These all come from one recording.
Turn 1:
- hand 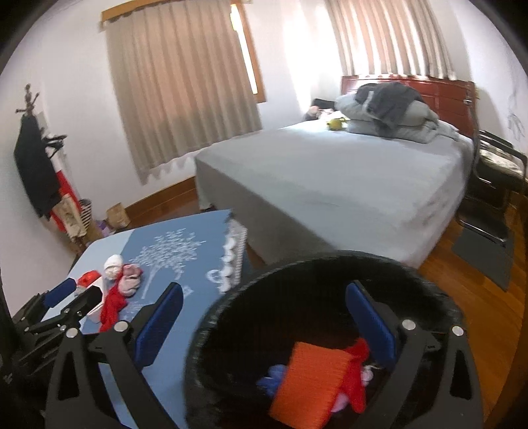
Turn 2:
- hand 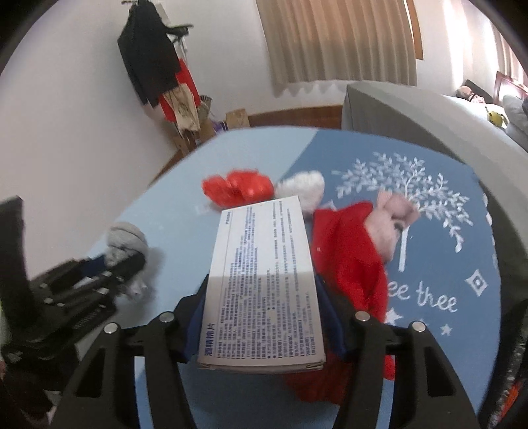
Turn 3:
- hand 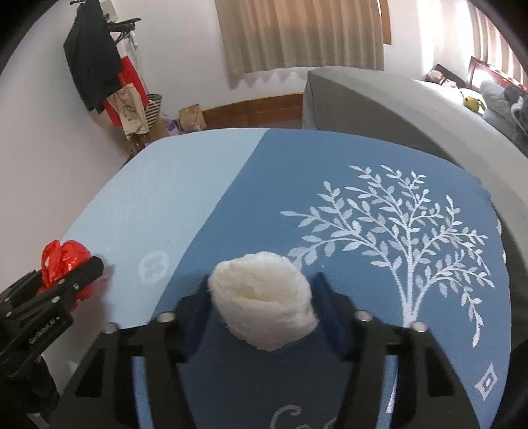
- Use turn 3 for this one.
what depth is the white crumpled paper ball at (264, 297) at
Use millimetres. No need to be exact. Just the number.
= 86
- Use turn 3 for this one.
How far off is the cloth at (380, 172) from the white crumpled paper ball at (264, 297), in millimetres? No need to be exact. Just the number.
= 182
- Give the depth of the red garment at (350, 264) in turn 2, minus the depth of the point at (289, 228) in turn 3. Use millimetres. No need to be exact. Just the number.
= -24
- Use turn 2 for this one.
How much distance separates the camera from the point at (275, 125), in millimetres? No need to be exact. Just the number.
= 1989
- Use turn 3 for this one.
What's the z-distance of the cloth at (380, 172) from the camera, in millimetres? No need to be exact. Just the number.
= 187
